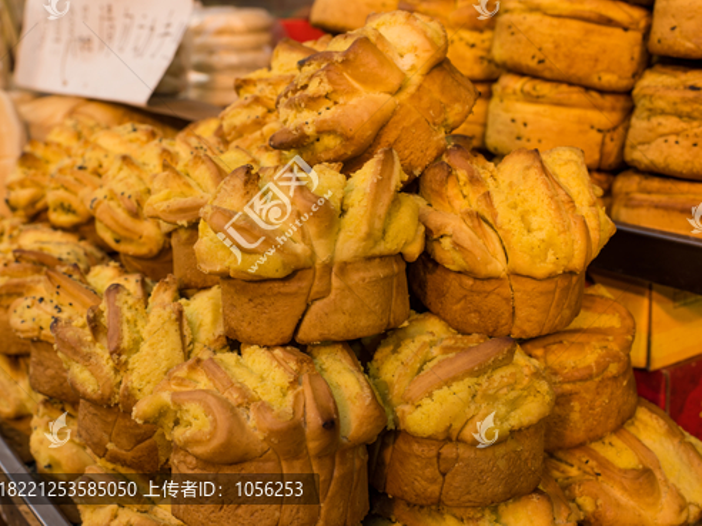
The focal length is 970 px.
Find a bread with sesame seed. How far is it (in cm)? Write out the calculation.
Position in the image: (571, 36)
Endpoints: (497, 20), (647, 53)
Size in the image = sqrt((647 - 497)**2 + (53 - 20)**2) = 154 px
Physical size ~ 11.2 cm
Distance from the camera = focal length * physical size / size in the image = 970 * 11.2 / 154 = 70.5 cm
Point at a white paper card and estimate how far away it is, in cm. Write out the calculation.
Position in the image: (102, 36)
Endpoints: (17, 52), (190, 17)
Size in the image = sqrt((190 - 17)**2 + (52 - 17)**2) = 177 px
Physical size ~ 17.2 cm
Distance from the camera = focal length * physical size / size in the image = 970 * 17.2 / 177 = 94.3 cm
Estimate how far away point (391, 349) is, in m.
0.60
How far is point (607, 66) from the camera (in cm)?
70.5
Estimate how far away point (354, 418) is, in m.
0.55
